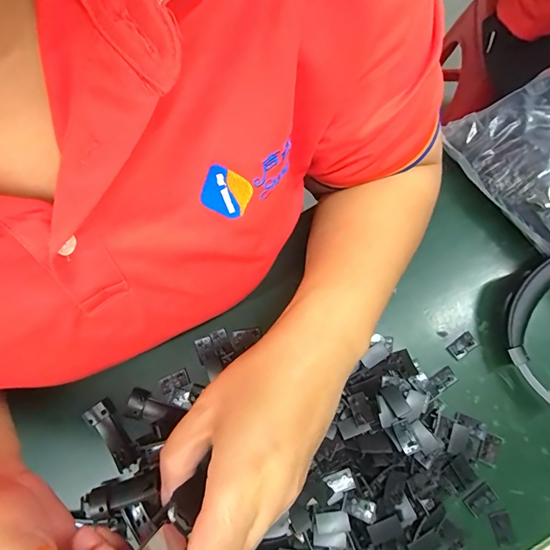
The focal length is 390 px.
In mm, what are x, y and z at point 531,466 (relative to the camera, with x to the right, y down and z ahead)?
(218, 163, 332)

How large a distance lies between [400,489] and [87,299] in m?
0.273

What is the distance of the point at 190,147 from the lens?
179mm

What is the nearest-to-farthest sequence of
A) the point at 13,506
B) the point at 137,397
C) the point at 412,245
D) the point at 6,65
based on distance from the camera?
the point at 6,65, the point at 13,506, the point at 412,245, the point at 137,397

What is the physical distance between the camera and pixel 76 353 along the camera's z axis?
0.743 ft

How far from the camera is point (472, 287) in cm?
37.8

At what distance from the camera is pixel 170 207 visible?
0.198m

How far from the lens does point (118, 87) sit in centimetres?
14.6

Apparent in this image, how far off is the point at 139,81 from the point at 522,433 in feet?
1.279

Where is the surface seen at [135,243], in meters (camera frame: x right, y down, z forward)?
(-0.075, -0.017, 0.205)

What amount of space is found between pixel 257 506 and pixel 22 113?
0.628ft

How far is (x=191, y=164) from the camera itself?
18.5 centimetres

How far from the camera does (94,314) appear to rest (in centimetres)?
21.7

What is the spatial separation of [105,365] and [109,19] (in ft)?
0.627

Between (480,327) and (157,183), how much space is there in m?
0.318

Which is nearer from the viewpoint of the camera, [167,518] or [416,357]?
[167,518]

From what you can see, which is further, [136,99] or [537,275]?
[537,275]

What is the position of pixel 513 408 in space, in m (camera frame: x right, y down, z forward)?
(0.210, 0.119, 0.346)

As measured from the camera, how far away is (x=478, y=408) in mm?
343

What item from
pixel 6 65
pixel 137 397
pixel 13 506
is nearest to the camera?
pixel 6 65

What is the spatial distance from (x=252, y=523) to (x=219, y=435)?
0.129 feet

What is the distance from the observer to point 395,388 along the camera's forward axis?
328 millimetres

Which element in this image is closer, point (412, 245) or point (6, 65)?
point (6, 65)
